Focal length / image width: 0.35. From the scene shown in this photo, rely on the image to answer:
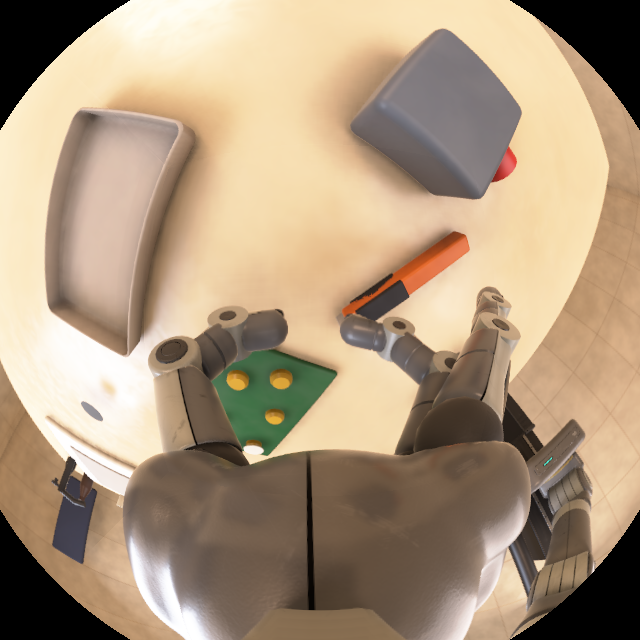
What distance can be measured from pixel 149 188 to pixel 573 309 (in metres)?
1.969

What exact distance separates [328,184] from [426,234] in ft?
0.304

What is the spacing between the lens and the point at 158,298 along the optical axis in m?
0.160

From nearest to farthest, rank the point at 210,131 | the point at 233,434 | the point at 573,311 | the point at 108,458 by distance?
the point at 233,434 → the point at 210,131 → the point at 108,458 → the point at 573,311

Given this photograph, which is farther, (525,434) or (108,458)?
(525,434)

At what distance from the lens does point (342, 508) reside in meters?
0.021

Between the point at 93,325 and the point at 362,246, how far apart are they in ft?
0.894

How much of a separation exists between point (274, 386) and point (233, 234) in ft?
0.459

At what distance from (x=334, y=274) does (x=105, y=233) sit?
206 millimetres

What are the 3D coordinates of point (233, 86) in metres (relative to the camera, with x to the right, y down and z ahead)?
(-0.061, -0.166, 0.088)

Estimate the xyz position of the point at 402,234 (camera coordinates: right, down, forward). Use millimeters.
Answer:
(67, -70, 165)

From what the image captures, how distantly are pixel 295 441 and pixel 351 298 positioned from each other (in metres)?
0.229

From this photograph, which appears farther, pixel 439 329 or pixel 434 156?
pixel 439 329

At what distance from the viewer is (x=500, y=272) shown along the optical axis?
7.80 inches

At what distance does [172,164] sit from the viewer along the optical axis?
9.7 cm

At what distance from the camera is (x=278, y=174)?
0.430 feet

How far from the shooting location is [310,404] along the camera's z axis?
239 mm

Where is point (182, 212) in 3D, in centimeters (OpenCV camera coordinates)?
(-10.2, -8.0, 13.1)

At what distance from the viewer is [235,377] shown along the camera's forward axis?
0.637 feet

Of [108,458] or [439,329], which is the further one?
[108,458]

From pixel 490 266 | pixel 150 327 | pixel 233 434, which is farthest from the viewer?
pixel 490 266

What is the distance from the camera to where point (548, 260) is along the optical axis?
201 mm

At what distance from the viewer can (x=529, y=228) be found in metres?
0.173
